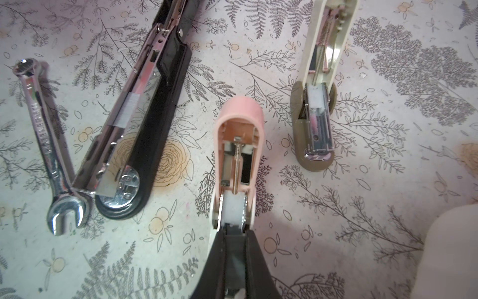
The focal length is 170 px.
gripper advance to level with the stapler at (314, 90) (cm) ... 6.8
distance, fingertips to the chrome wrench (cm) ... 12.4
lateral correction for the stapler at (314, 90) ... right
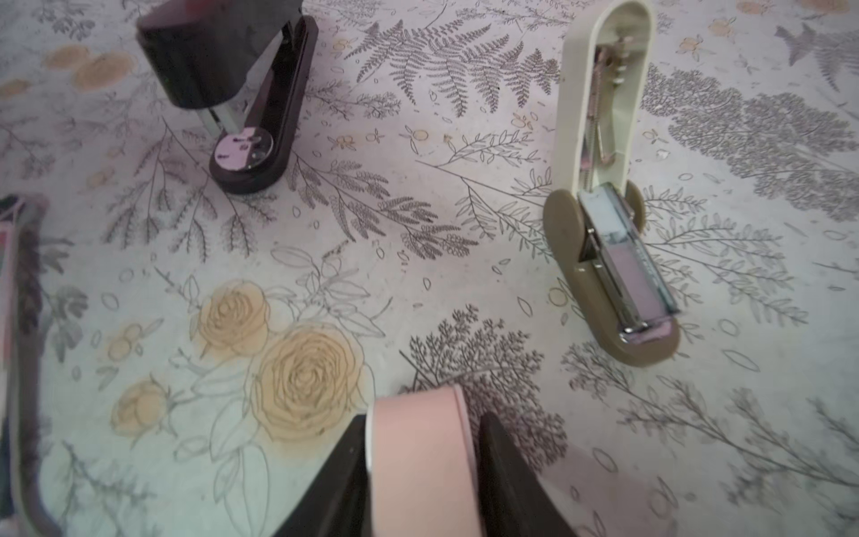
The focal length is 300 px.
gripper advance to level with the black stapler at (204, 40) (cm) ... 7.1
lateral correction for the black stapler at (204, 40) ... left
